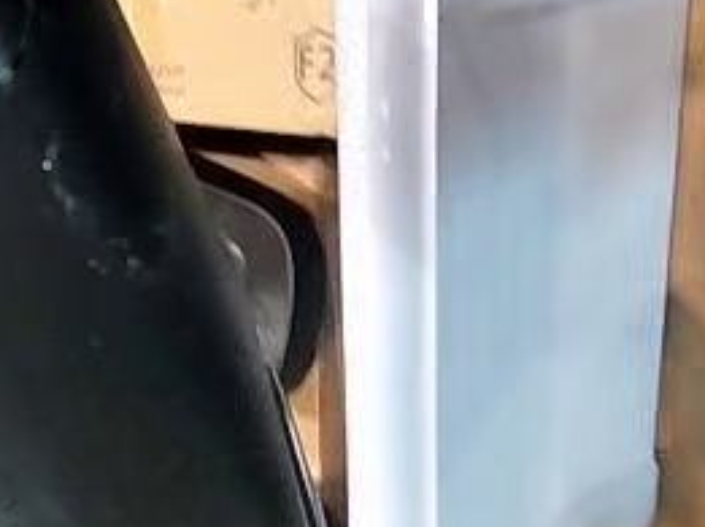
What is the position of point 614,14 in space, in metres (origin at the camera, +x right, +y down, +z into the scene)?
(0.125, -0.122, 0.419)

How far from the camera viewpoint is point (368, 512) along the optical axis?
0.346m

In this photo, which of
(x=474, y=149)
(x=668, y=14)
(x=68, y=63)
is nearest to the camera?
(x=68, y=63)

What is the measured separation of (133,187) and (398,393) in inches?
10.63

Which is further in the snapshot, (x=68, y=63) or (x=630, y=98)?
(x=630, y=98)

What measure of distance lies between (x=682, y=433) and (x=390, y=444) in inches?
11.22

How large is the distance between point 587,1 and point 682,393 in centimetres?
26.5

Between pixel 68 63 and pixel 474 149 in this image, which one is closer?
pixel 68 63

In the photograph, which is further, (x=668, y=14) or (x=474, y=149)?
(x=668, y=14)

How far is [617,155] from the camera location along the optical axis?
45.5 cm

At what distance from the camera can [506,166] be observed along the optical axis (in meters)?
0.368

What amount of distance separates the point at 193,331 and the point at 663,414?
523 mm

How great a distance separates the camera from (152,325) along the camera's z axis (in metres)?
0.081

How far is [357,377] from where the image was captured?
1.063 ft

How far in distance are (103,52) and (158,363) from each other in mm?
33

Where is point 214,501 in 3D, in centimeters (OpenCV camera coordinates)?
(-1.6, 2.7, 9.6)

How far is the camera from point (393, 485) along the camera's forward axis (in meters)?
0.345

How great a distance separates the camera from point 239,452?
9.6 centimetres

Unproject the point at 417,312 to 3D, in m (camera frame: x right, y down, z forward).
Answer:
(0.024, 0.018, 0.333)

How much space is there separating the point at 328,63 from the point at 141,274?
0.274m

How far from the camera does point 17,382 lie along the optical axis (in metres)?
0.076

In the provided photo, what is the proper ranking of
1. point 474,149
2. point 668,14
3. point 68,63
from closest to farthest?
point 68,63 < point 474,149 < point 668,14

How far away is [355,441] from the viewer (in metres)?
0.336
